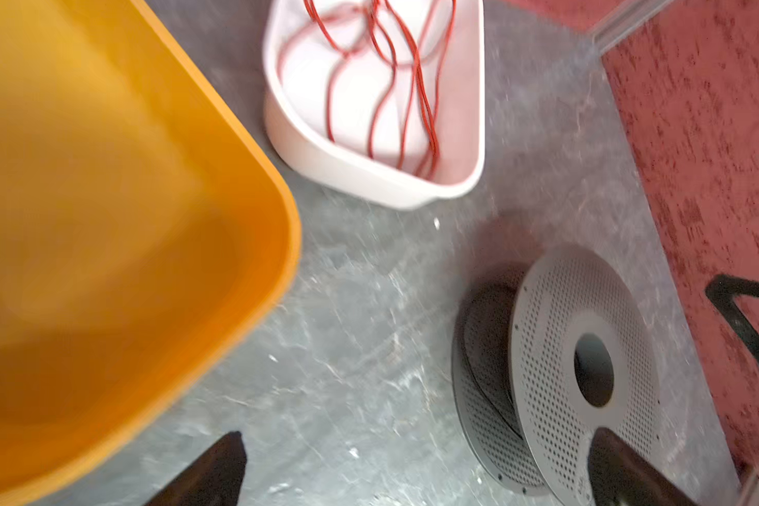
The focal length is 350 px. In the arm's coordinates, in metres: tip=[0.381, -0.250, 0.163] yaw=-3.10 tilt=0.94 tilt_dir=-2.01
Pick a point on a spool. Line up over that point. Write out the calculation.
Spool: at (558, 352)
Spot straight below the gripper: (281, 413)
Offset right in the image ≈ 0.182 m
Offset up in the image ≈ 0.036 m
Image right, in the arm's axes = (cos(yaw), sin(yaw)) = (cos(-3.10), sin(-3.10)) = (-0.999, -0.042)
Image up, in the arm's axes = (-sin(yaw), cos(yaw)) = (0.042, -0.999)
Move = offset right × image right + offset up × image up = 0.182 × (-0.999, -0.042) + 0.036 × (0.042, -0.999) = (-0.180, -0.044) m
New position = tip + move = (0.381, -0.250) + (-0.180, -0.044) = (0.201, -0.294) m
Length of the move = √((-0.180)² + (-0.044)²) = 0.185 m
Already lined up (within 0.02 m)? 0.185 ≥ 0.02, so no
